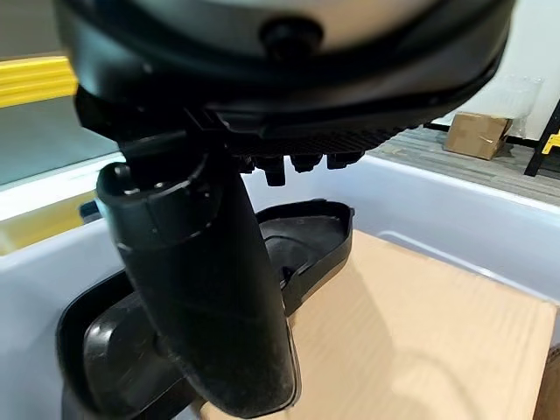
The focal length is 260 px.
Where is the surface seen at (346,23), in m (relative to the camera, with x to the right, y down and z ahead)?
(0.010, -0.029, 0.039)

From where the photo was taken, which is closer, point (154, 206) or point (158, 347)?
point (154, 206)

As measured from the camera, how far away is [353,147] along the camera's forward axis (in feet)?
0.23

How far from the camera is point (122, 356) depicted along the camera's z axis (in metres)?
0.20

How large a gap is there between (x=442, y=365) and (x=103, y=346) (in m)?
0.25

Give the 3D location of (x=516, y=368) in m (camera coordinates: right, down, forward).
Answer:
(0.165, 0.105, 0.180)

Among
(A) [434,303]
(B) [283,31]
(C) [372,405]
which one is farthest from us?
(A) [434,303]

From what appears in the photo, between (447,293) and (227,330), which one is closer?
(227,330)

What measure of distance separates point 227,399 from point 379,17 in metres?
0.10

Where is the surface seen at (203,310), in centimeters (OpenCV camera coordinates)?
(-1.8, 2.2, 6.2)

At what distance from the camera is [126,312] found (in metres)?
0.23

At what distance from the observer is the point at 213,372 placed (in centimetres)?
7.3

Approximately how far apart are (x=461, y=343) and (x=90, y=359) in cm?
27.9

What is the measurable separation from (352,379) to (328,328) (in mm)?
39

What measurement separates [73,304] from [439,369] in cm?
28.4

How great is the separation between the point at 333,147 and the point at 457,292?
0.753 ft

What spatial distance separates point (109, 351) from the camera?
0.20m

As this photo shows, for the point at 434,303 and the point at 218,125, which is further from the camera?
the point at 434,303

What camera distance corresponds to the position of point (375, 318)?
0.22 m

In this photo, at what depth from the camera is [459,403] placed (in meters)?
0.17

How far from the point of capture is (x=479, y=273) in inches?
10.38

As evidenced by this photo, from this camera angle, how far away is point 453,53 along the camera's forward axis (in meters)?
0.04

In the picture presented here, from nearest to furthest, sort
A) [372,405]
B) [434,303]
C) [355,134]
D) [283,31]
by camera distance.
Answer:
1. [283,31]
2. [355,134]
3. [372,405]
4. [434,303]
